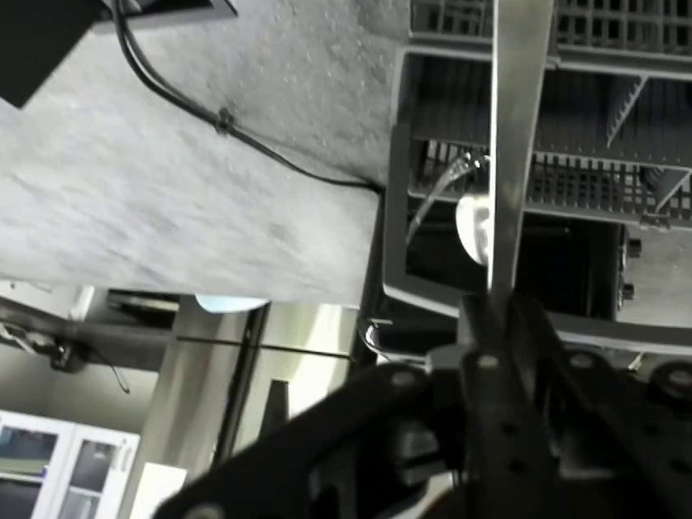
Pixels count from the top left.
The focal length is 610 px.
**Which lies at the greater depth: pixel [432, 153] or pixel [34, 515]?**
pixel [34, 515]

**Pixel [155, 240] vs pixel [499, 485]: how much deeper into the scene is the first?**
approx. 86.2 centimeters

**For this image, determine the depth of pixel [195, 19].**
approx. 44.5 centimeters

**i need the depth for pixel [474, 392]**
approx. 11.2 centimeters

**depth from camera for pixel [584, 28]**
approx. 26.8 centimeters

